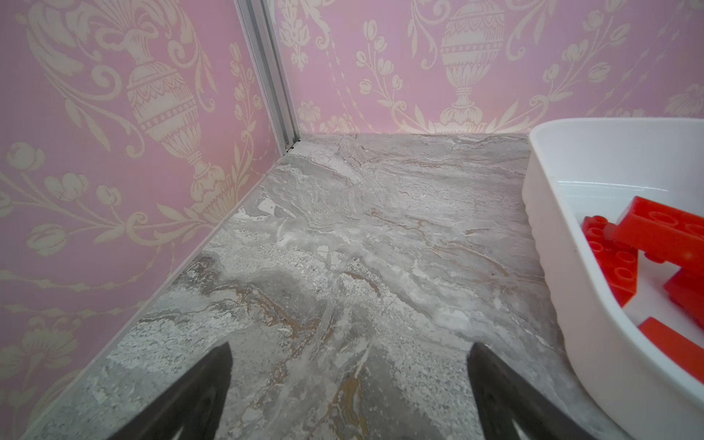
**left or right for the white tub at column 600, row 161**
Right

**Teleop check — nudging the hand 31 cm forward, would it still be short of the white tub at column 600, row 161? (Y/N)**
N

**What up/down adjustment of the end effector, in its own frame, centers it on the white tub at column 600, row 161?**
Up 2.4 cm

